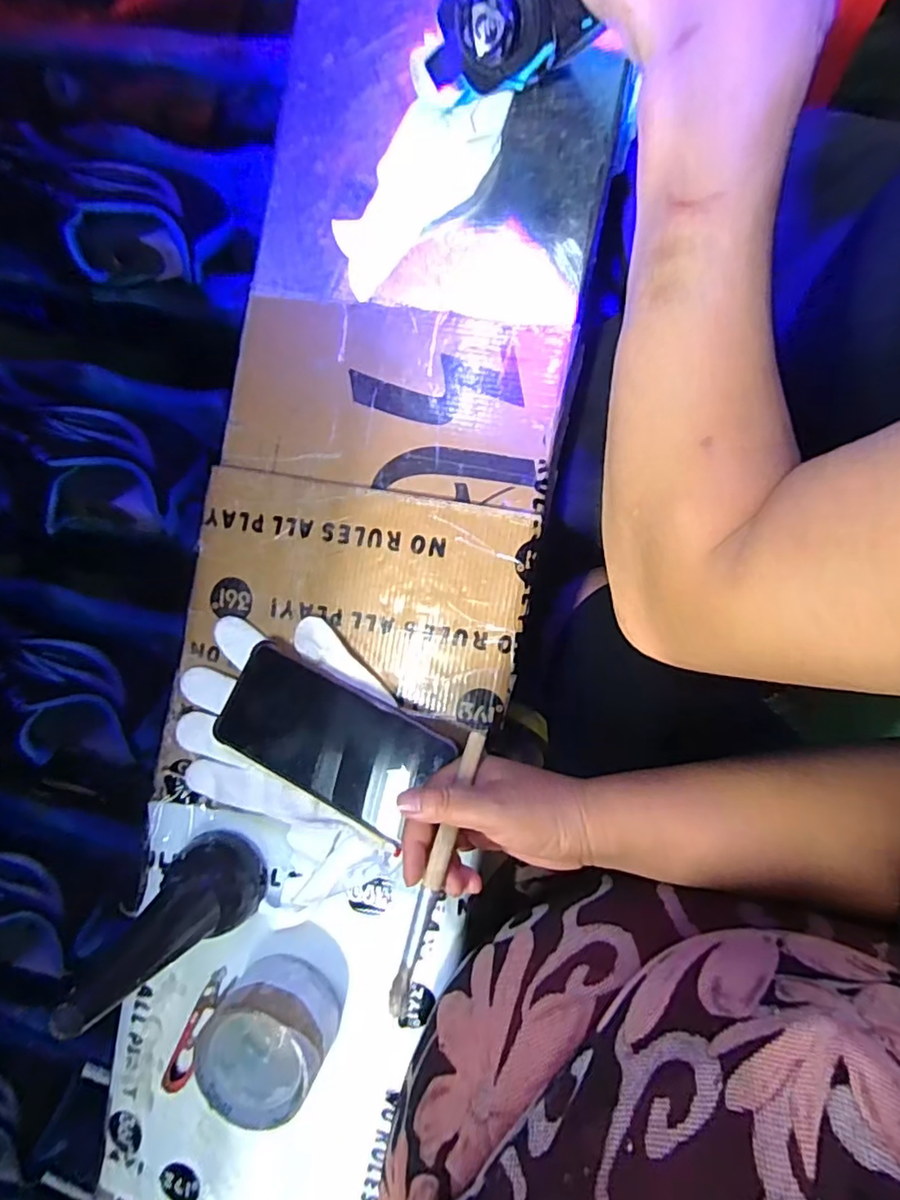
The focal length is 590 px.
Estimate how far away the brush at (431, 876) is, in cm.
34.4
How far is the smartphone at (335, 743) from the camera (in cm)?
41.1
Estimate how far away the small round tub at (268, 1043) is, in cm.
41.8
